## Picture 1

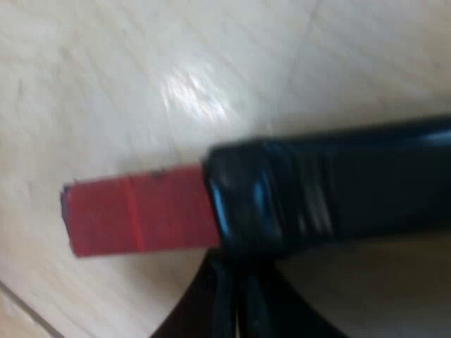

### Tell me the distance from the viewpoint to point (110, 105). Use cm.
In camera coordinates, point (110, 105) has a depth of 13.9 centimeters.

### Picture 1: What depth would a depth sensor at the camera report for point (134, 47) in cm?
The camera's distance to point (134, 47) comes out to 13.1 centimeters.

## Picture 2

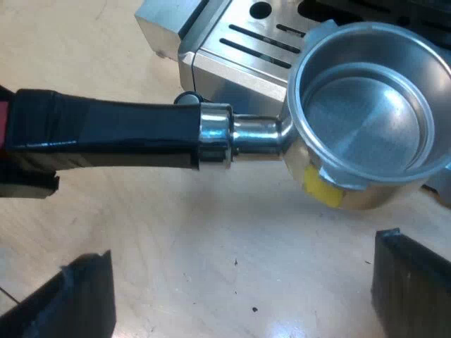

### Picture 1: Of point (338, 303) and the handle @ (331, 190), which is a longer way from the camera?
Between the handle @ (331, 190) and point (338, 303), the one that lies farther from the camera is point (338, 303).

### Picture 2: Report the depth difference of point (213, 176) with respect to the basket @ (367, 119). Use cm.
Point (213, 176) is farther from the camera than the basket @ (367, 119) by 21.3 centimeters.

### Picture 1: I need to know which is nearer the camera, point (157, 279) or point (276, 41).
From the camera's viewpoint, the closer of point (157, 279) and point (276, 41) is point (276, 41).

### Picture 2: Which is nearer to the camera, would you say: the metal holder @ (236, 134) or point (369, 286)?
Comparing how far the metal holder @ (236, 134) and point (369, 286) are from the camera, the nearer is the metal holder @ (236, 134).

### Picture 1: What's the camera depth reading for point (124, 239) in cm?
The range from the camera to point (124, 239) is 10.8 centimeters.

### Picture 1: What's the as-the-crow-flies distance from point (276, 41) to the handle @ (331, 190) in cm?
A string stretched from point (276, 41) to the handle @ (331, 190) would measure 4.4 centimeters.

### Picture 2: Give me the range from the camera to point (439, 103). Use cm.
The camera depth at point (439, 103) is 15.3 centimeters.

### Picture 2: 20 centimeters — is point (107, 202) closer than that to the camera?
no

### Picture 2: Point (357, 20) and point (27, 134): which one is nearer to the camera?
Comparing how far point (357, 20) and point (27, 134) are from the camera, the nearer is point (27, 134).

